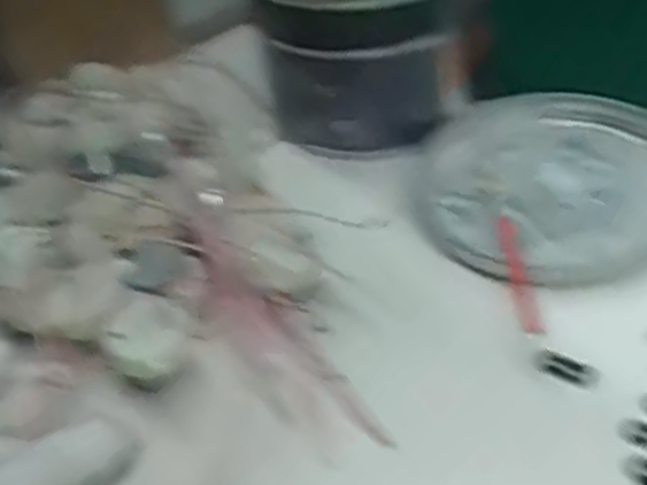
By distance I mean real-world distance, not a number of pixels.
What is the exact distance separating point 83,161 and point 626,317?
0.869ft

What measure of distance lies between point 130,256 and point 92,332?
39 mm

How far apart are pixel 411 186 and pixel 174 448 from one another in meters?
0.178

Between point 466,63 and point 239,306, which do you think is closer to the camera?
point 239,306

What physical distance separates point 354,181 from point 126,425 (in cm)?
17.1

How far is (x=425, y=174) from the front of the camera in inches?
16.68

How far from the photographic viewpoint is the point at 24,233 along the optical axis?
14.98 inches

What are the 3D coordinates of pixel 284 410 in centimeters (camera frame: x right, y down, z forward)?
(-1.5, 6.4, 32.0)

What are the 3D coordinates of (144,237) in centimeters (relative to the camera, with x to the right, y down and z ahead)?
(-7.9, -0.2, 37.4)

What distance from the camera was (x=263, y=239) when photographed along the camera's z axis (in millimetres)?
359

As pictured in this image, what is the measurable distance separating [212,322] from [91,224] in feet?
0.253

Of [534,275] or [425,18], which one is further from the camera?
[425,18]

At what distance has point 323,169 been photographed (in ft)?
1.435

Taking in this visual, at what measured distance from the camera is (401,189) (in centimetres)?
42.0

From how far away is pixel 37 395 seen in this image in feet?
0.958

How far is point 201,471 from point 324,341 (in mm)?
77

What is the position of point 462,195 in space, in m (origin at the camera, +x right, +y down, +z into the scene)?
(0.068, -0.023, 0.410)

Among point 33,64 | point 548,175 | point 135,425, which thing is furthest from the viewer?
point 33,64

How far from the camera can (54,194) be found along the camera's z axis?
411mm

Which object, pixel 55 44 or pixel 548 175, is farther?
pixel 55 44

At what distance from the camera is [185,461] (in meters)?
0.312

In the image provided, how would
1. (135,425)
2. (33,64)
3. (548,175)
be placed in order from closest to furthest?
(135,425) → (548,175) → (33,64)

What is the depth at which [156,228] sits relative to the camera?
37.8cm
